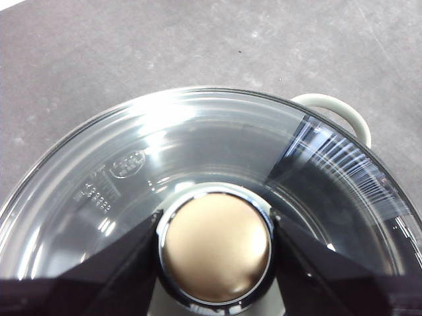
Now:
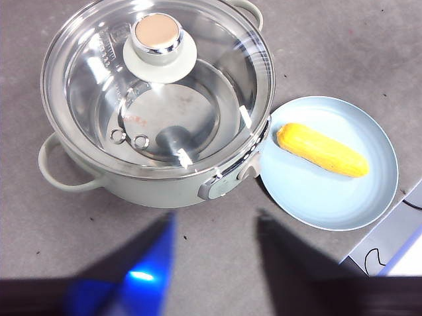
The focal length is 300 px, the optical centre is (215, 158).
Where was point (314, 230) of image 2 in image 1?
out of view
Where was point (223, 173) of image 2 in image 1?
out of view
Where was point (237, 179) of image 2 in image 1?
out of view
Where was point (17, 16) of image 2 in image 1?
out of view
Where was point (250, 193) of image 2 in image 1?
out of view
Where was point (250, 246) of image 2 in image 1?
out of view
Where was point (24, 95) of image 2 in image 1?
out of view
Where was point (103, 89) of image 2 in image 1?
hidden
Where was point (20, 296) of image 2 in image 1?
on the gripper
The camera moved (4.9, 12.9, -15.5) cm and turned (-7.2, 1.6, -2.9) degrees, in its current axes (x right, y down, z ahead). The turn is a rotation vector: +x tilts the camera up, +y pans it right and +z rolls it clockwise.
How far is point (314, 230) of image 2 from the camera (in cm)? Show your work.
Same point in image 1: out of view, so can't triangulate
Depth by eye ≈ 41.3 cm
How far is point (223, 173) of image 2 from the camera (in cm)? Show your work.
Same point in image 1: out of view, so can't triangulate
Depth by eye ≈ 30.6 cm
